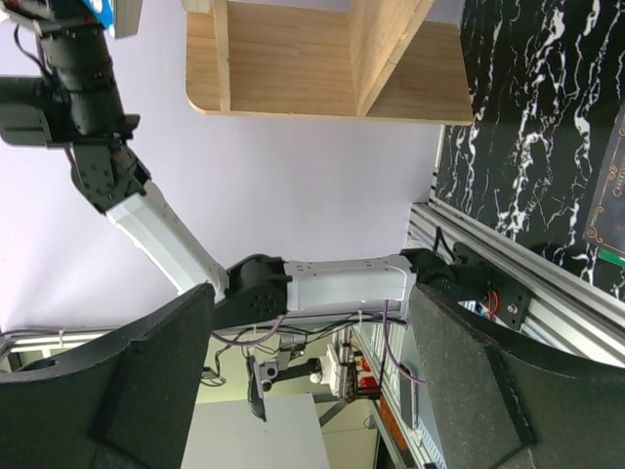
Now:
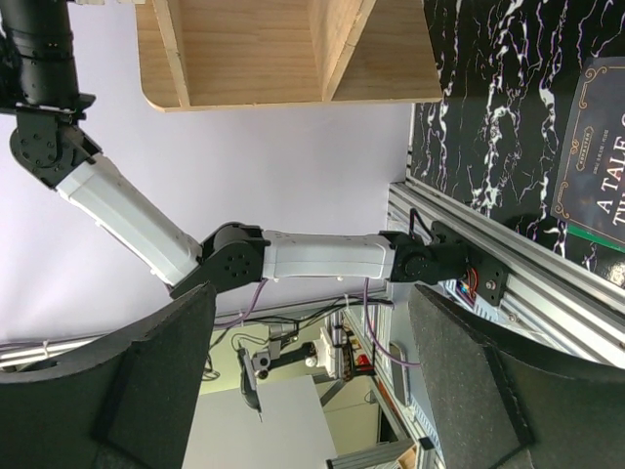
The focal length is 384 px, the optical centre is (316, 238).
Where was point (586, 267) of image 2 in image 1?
[614, 295]
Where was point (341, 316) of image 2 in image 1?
[350, 333]
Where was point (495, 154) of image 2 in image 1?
[525, 179]
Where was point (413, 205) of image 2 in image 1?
[435, 225]
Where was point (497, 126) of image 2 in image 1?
[528, 152]
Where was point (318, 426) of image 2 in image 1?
[315, 447]
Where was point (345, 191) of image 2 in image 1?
[367, 207]
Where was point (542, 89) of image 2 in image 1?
[577, 117]
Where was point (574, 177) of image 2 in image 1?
[610, 202]
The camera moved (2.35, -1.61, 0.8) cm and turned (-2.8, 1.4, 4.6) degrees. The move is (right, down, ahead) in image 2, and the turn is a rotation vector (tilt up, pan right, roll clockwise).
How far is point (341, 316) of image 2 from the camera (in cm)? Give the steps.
In image 1: (350, 333)
Lens distortion: small
With the camera's turn undone = (350, 333) rotated by (2.8, -1.4, -4.6) degrees = (347, 311)
Disparity in x = 347 − 341 = 6 px, too small to triangulate
Depth by eye ≈ 149.1 cm
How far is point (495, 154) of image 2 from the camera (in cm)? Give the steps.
In image 1: (525, 179)
Lens distortion: small
With the camera's turn undone = (525, 179) rotated by (2.8, -1.4, -4.6) degrees = (509, 144)
Disparity in x = 509 − 495 = 14 px
Pixels from centre = 509 − 316 = 193 px
Depth = (focal length × move right − pixels from centre × move ahead) ÷ disparity = (384 × 2.35 − 193 × 0.8) ÷ 14 = (902.4 − 154.4) ÷ 14 = 748 ÷ 14 = 53.4 cm
